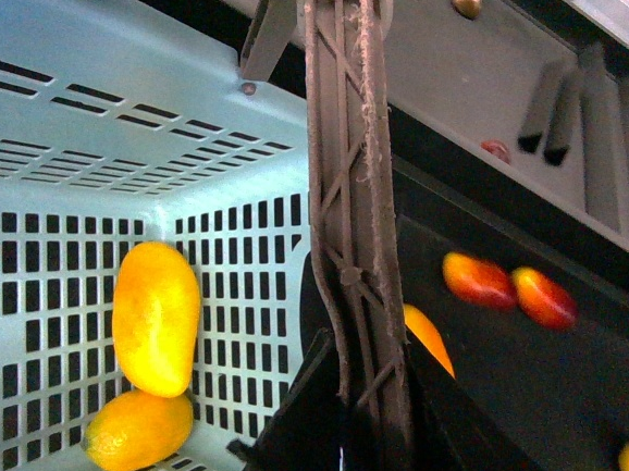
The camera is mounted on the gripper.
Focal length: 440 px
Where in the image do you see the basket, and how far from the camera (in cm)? (73, 100), 19 centimetres
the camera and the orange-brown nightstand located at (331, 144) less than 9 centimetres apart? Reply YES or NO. No orange-brown nightstand visible.
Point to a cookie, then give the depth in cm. No cookie in this image.
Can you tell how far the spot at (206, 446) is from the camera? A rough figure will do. Around 34 centimetres.
